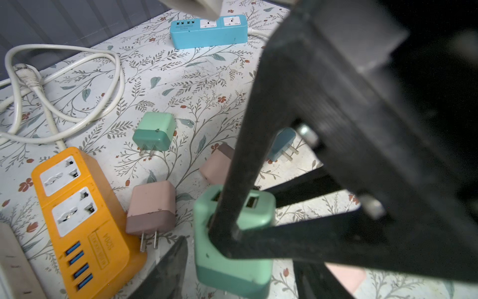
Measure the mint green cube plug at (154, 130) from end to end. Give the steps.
Real size ~ 5.0 cm
Edge pixels: (153, 150), (155, 112)
Size in pixels = sqrt((155 - 153)**2 + (150 - 112)**2) = 38 px
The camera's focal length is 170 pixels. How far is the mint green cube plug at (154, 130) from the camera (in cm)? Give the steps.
Distance = focal length * real size / size in pixels = 170 * 5.0 / 38 = 22.4 cm
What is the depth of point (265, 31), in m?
0.389
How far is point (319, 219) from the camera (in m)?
0.061
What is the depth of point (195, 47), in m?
0.360
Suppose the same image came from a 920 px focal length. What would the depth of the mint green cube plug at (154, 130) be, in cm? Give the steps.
Distance = focal length * real size / size in pixels = 920 * 5.0 / 38 = 121.1 cm
